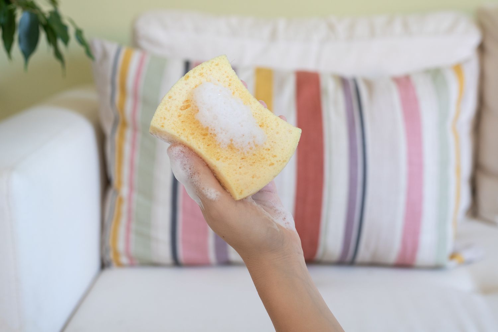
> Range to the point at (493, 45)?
106.6 centimetres.
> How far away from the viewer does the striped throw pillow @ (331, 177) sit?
91.8 centimetres.
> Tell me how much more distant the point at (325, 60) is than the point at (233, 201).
40.8 centimetres.
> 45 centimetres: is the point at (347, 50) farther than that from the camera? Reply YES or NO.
YES.
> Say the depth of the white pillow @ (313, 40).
107.5 centimetres.
